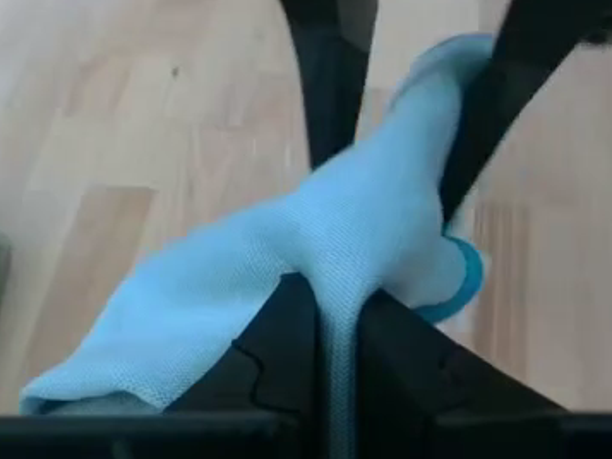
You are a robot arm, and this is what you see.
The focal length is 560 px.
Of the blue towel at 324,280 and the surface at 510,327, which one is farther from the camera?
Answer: The surface at 510,327
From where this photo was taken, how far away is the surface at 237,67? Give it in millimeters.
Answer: 371 mm
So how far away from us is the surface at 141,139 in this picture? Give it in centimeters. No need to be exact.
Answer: 36 cm
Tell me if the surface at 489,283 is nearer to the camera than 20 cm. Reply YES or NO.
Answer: NO
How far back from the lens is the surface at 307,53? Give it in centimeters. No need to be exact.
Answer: 16 cm
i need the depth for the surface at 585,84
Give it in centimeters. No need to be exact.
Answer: 32 cm
